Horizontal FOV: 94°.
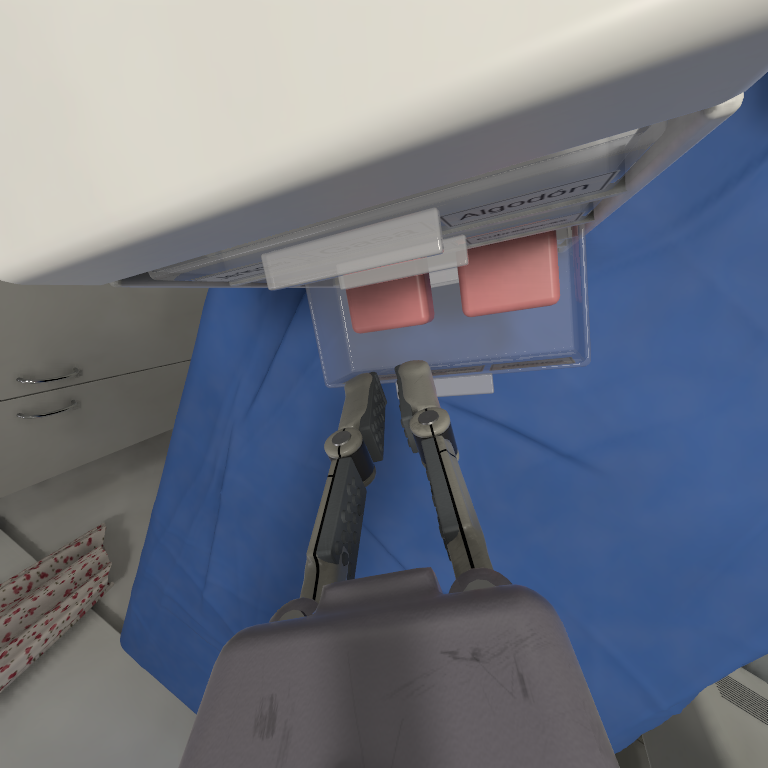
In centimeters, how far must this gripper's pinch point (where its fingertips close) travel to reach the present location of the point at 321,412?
32.2

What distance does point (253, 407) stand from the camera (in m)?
0.471

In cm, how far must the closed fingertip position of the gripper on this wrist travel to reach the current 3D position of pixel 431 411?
2.7

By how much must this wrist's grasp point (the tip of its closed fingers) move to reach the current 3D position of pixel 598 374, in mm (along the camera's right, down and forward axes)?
(193, -17, 195)

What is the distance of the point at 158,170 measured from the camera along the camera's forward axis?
68 mm

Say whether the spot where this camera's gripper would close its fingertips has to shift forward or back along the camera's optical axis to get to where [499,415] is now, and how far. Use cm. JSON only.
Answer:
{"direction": "forward", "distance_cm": 23.2}

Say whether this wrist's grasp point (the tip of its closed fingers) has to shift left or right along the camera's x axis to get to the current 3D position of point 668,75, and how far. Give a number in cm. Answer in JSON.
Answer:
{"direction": "right", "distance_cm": 3.5}

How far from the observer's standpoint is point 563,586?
386 mm

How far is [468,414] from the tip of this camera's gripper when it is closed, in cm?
26.4

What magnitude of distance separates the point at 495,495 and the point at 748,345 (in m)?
0.250

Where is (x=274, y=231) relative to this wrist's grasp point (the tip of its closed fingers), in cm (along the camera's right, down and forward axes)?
(-3.0, -4.7, -3.9)

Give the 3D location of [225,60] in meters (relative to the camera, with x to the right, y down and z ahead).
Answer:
(-0.026, -0.053, 0.058)

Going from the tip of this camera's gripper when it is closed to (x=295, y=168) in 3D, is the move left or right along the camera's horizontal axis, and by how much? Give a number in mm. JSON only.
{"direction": "left", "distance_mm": 18}

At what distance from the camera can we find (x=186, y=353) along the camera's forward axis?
120.4 centimetres

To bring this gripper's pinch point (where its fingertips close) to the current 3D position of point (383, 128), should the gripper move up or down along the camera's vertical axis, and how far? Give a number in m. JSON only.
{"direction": "up", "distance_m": 0.047}

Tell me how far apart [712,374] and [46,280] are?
416mm

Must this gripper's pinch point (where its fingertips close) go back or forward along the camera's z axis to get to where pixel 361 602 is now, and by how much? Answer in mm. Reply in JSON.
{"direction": "back", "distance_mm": 71}

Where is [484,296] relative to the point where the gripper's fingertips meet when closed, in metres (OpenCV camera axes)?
(0.057, -0.060, 0.081)

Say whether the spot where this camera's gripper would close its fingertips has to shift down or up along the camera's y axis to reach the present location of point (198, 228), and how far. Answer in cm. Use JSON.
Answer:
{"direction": "up", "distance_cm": 4.2}
